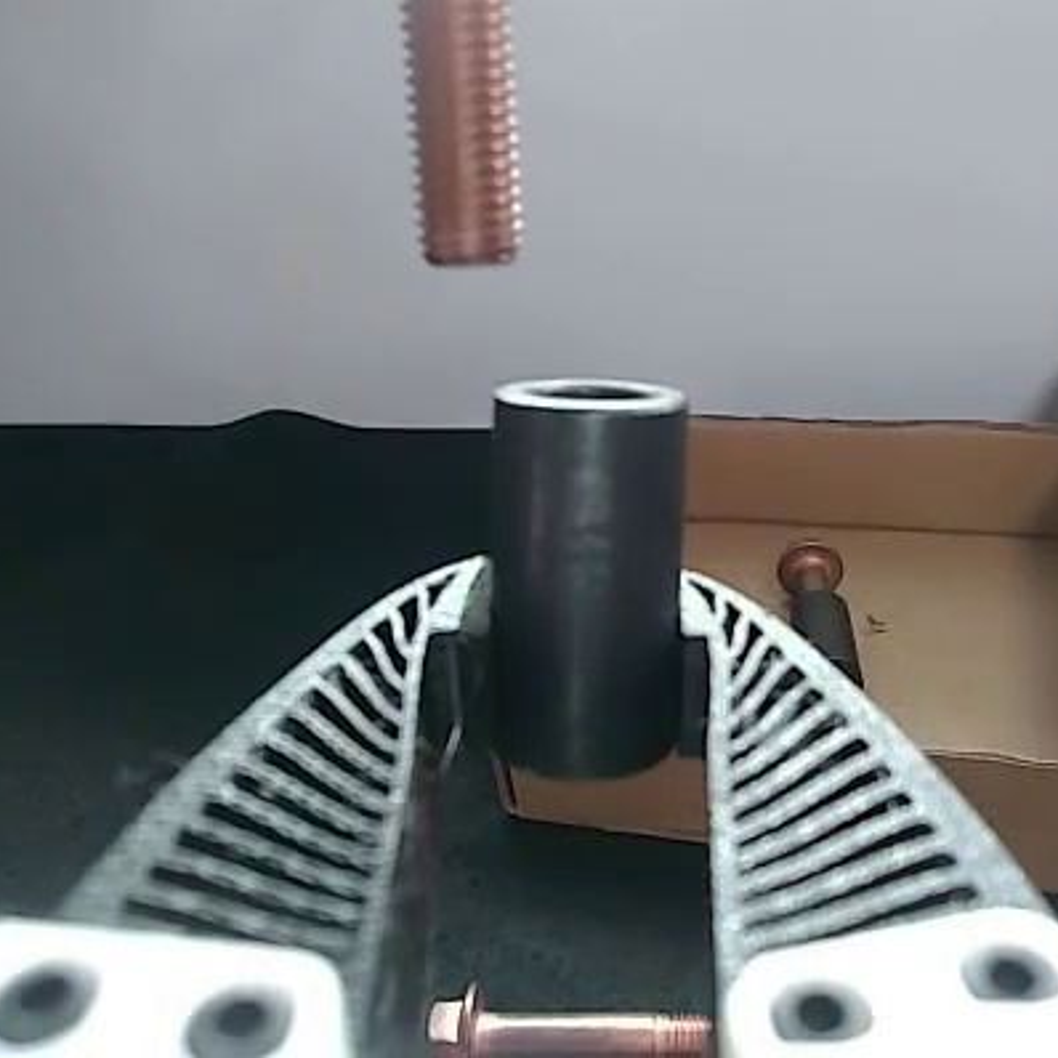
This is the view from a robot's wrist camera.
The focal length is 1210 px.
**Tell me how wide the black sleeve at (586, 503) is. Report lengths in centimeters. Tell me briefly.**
Measured across, the black sleeve at (586, 503) comes to 1.9 centimetres.

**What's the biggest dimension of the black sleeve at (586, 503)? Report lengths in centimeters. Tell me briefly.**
The maximum extent of the black sleeve at (586, 503) is roughly 3.9 centimetres.

